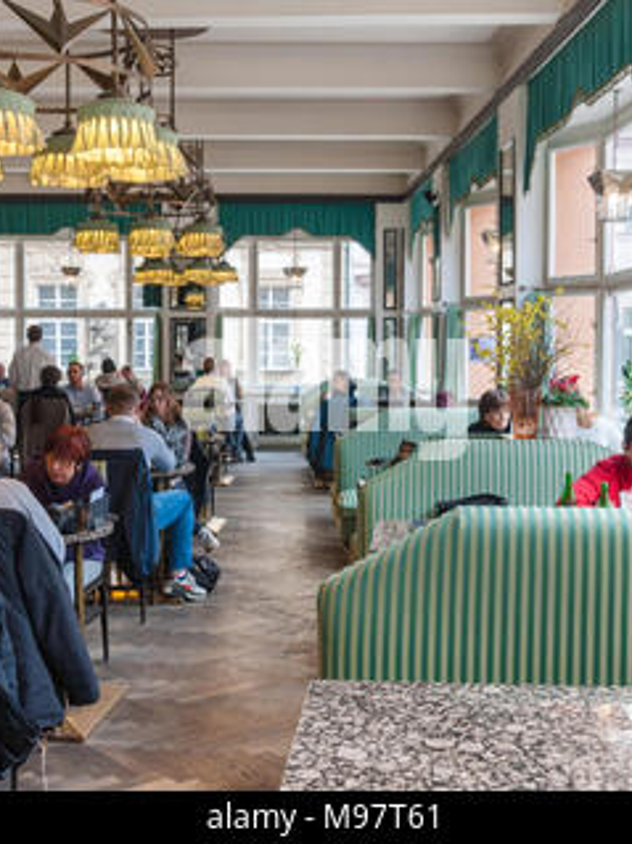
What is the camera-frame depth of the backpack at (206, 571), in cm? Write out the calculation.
Edge pixels: (206, 554), (206, 592)
Physical size across the line of sight ≈ 22.5 cm
Apparent size = 592 − 554 = 38 px
Focal length ≈ 1060 px
Depth = focal length × physical size ÷ apparent size = 1060 × 22.5 ÷ 38 = 627.6 cm
